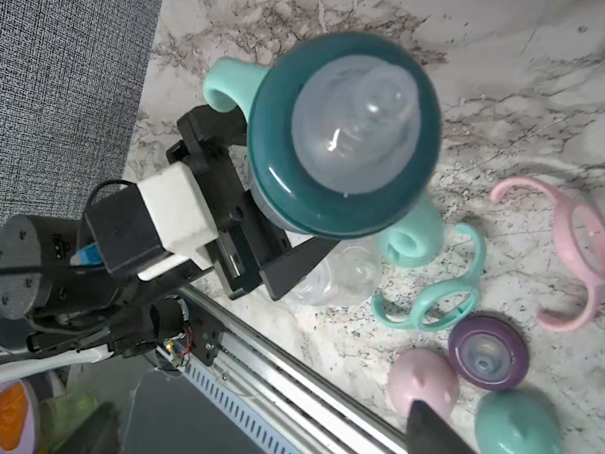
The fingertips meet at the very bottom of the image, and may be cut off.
Work out how far left or right the mint looped plastic handle at (465, 284) is from the claw. (in mm) A rough figure will do. Format: JSON Count right as positive.
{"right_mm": 188}
How far should the end effector advance along its axis to be level with the mint looped plastic handle at (465, 284) in mm? A rough figure will do. Format: JSON
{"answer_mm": 215}
How far does the hand need to go straight ahead to be even with the pink looped plastic handle at (596, 277) in mm? A rough figure will do. Format: JSON
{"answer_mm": 173}
